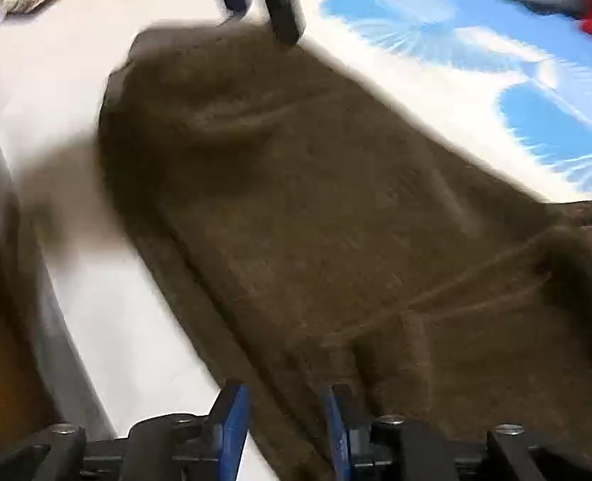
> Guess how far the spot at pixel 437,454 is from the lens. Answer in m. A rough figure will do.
Roughly 0.08 metres.
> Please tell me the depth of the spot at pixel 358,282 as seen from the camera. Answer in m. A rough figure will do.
Roughly 0.26 metres.
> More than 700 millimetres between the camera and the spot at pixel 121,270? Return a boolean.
False
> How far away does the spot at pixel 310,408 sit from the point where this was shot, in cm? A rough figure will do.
Roughly 21 centimetres.
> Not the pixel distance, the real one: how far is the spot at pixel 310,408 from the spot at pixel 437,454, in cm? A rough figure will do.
Roughly 14 centimetres.
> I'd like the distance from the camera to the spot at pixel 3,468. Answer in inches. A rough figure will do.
Roughly 3 inches.
